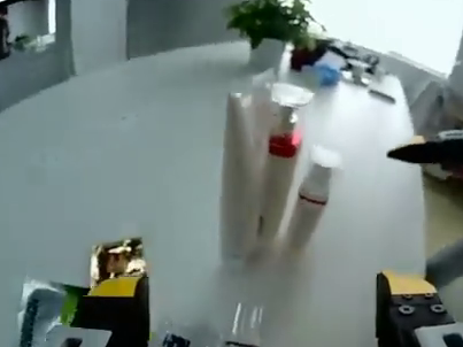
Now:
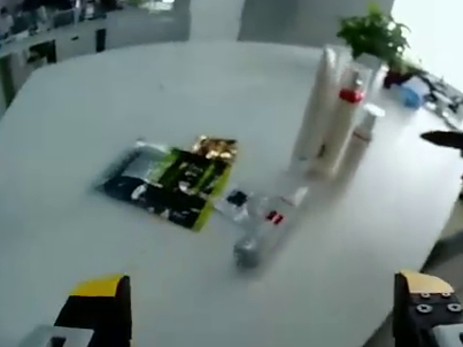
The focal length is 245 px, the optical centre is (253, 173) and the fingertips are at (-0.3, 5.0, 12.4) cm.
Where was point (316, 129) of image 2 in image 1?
[247, 209]
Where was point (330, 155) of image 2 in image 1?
[272, 227]
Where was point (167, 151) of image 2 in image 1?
[62, 291]
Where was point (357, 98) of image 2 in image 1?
[295, 145]
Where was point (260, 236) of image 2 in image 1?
out of view
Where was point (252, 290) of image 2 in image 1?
out of view
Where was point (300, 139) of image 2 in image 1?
[228, 229]
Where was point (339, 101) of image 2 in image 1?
[270, 160]
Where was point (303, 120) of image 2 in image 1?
[224, 199]
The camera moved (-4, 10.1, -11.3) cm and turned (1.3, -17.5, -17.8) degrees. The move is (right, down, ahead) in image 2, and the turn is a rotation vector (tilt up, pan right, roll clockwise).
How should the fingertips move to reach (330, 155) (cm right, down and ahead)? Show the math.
Match in image 1: (272, 227)
Lens distortion: small
Without the rotation = (272, 227) rotated by (-1.3, 17.5, 17.8) degrees = (330, 252)
Disparity in y = 252 - 155 = 97 px
Pixels from centre = 252 - 173 = 79 px
Depth = (focal length * move down - pixels from centre * move ahead) / disparity = (245 * 10.1 - 79 * (-11.3)) / 97 = (2474.5 - (-892.7)) / 97 = 3367.2 / 97 = 34.7 cm
Right of the camera ~ 11.3 cm
Down from the camera ~ -2.6 cm
Offset = (right, down, depth) - fingertips = (11.3, -2.6, 34.7) - (-0.3, 5.0, 12.4) = (11.6, -7.6, 22.3) cm
Would closing now pinch that exact spot? no
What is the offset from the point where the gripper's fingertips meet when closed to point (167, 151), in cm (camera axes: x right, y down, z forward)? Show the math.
Match in image 1: (62, 291)
Lens distortion: too large to triangulate
Depth ~ 33.8 cm
Right of the camera ~ -12.5 cm
Down from the camera ~ -3.3 cm
Offset = (right, down, depth) - fingertips = (-12.5, -3.3, 33.8) - (-0.3, 5.0, 12.4) = (-12.2, -8.3, 21.4) cm
Would closing now pinch that exact spot? no
